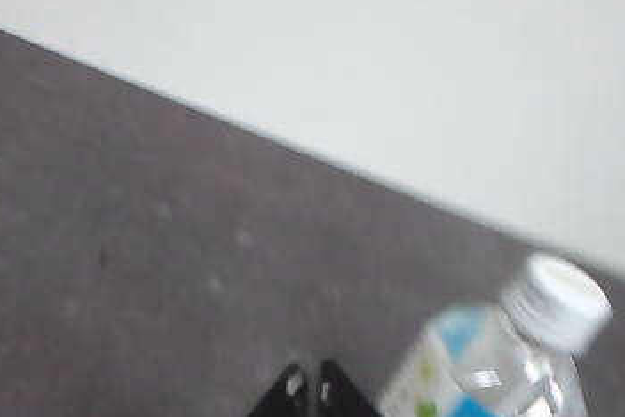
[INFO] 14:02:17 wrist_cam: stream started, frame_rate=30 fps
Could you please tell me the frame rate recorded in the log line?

30 fps

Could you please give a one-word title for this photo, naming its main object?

Bottle

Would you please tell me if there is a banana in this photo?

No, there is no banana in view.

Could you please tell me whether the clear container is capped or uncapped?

It is capped.

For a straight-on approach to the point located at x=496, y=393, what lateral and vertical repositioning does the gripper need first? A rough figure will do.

Shift it 6 cm to the right and 9 cm down.

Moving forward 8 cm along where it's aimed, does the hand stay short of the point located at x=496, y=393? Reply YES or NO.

YES

